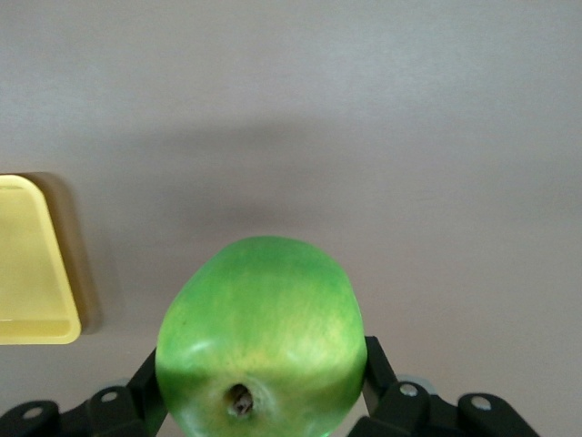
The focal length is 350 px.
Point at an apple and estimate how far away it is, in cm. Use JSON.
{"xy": [261, 357], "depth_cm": 10.6}
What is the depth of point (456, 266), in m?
0.484
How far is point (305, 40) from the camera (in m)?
0.405
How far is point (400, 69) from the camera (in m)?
0.409
